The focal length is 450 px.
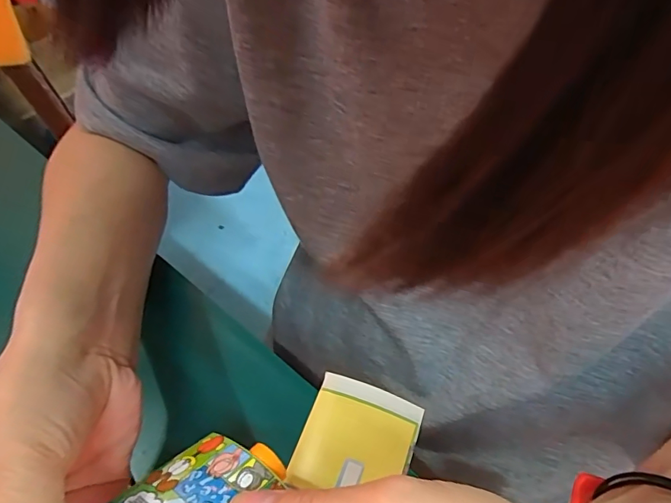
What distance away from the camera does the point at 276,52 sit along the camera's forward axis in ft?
0.837

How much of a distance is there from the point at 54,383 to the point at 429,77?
210 mm

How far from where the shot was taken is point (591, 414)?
0.296 m

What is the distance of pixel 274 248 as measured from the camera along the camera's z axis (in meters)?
1.330

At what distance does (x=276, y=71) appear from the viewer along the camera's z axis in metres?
0.261

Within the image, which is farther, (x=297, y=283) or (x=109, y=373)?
(x=297, y=283)

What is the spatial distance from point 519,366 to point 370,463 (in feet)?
0.368

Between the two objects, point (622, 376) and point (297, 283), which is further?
point (297, 283)

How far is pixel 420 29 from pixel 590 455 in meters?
0.300

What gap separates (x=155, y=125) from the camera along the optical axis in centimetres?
33.6

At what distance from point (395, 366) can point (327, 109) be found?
188mm

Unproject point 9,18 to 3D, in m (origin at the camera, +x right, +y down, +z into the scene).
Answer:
(-0.336, -0.239, 0.537)

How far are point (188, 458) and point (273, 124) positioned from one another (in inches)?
7.33

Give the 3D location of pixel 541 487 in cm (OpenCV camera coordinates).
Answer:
(15.0, 17.1, 29.8)

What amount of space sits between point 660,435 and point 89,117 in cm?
42.5

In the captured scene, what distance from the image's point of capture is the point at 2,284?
518 millimetres

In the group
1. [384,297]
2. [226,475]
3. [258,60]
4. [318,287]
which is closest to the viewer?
[226,475]

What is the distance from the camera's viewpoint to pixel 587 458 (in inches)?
11.83

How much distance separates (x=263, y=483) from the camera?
17.6cm

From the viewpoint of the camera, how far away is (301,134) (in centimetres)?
28.6

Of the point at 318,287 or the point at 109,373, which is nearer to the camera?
the point at 109,373

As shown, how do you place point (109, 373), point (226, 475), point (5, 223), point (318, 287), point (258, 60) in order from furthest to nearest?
point (5, 223)
point (318, 287)
point (258, 60)
point (109, 373)
point (226, 475)

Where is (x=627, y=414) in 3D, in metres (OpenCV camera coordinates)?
(0.193, 0.107, 0.270)
